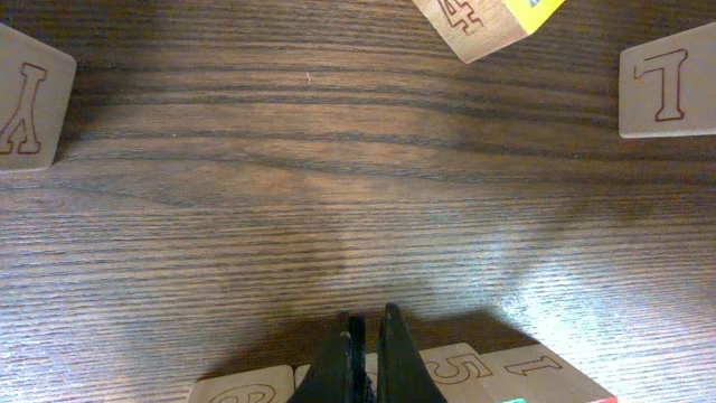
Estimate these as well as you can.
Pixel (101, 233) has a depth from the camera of 98 mm.
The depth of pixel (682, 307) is 146 mm.
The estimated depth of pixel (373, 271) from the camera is 116 mm.
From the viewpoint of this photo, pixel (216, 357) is 108 mm away.
